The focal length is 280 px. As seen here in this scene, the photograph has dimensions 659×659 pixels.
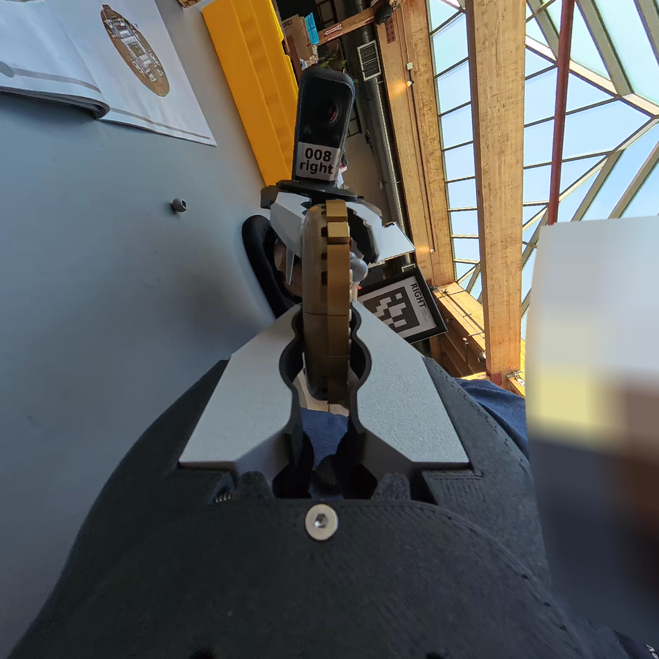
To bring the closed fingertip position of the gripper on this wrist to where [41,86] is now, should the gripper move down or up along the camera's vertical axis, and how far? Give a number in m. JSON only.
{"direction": "up", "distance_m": 0.092}

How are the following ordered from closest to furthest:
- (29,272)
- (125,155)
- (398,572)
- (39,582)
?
(398,572) < (39,582) < (29,272) < (125,155)

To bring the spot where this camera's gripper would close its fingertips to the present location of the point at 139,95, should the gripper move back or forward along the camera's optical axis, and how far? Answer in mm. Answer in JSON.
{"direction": "forward", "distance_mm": 55}

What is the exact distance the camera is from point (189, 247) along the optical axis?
0.224 m

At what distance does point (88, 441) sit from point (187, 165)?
24.5cm

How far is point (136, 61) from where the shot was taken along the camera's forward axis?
21.9 centimetres

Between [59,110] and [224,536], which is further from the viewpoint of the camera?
[59,110]

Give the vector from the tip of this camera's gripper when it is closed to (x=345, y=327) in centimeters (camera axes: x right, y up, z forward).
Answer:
(0.7, -1.4, -4.9)

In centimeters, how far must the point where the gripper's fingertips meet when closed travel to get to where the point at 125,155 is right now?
16.6

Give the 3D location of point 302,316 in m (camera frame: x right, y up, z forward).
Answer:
(-0.011, 0.006, 0.119)

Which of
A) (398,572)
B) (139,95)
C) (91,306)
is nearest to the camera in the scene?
(398,572)

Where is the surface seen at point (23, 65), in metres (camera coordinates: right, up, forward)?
(-0.129, 0.111, 0.116)

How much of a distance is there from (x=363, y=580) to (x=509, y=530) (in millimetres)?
30

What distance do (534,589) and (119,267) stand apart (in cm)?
19.8

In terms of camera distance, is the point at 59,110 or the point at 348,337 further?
the point at 59,110

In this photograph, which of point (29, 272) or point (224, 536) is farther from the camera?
point (29, 272)

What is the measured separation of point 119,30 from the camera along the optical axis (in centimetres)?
20.7

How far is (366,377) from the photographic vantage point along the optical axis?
88 millimetres

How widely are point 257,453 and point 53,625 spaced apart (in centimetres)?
3.8

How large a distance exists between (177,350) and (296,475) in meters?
0.144

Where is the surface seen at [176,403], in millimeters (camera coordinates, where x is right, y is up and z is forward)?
(-44, -21, 79)

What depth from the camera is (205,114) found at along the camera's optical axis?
0.328 m

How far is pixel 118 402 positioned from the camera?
13.2cm

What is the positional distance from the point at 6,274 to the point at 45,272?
0.53 inches

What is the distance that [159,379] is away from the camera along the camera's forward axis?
159 mm

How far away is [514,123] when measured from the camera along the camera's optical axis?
3677 millimetres

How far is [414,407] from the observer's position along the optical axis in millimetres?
77
